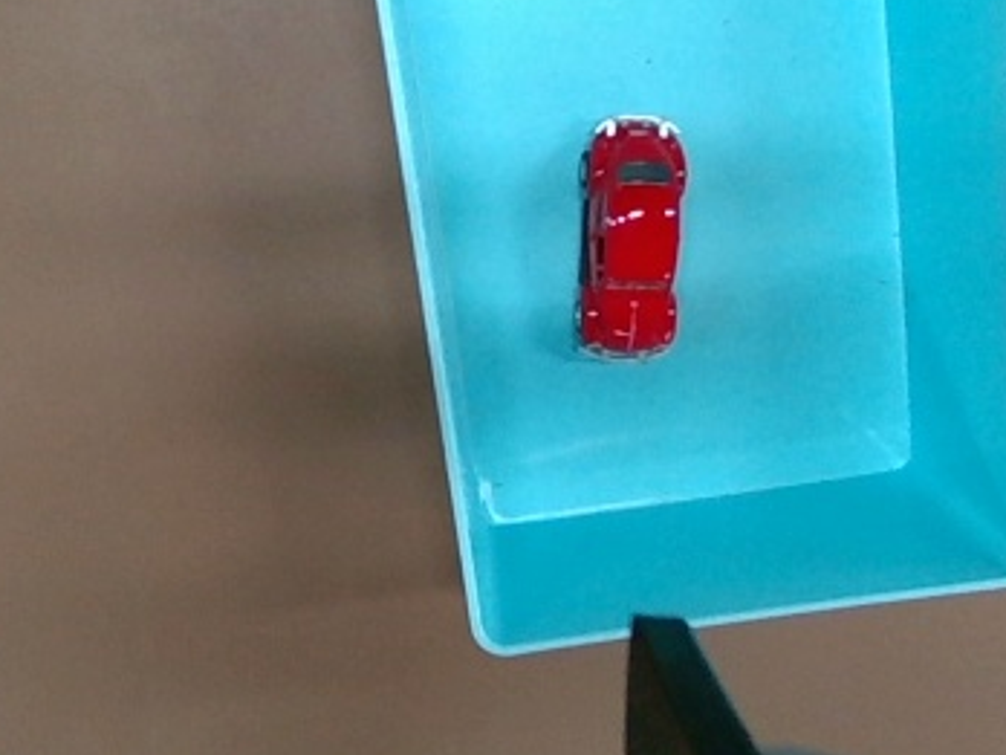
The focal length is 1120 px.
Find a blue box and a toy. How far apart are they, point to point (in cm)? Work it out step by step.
Blue box: pixel (972, 203), depth ~ 46.6 cm
Toy: pixel (631, 241), depth ~ 50.0 cm
Gap across the image ~ 13.7 cm
Depth gap = 50.0 - 46.6 = 3.4 cm
Total distance = sqrt(gap across the image**2 + depth gap**2) = sqrt(13.7**2 + 3.4**2) = 14.1 cm
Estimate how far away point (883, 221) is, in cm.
53.3
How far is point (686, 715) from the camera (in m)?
0.121
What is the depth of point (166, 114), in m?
0.529
